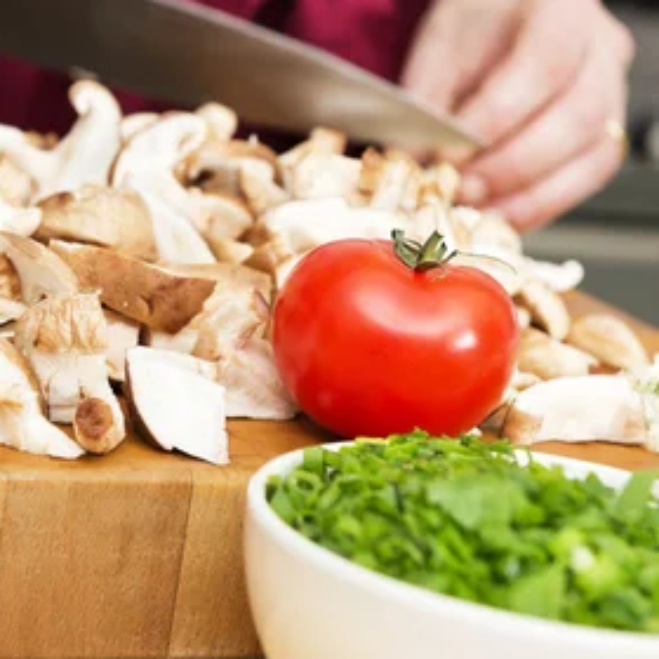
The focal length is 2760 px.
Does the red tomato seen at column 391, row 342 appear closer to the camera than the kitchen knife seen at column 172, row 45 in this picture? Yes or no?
Yes.
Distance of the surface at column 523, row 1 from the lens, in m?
It's about 1.118 m away.
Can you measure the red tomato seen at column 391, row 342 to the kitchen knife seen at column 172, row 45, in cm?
Somewhere around 28.0 cm.
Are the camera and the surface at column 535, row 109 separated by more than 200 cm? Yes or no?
No.
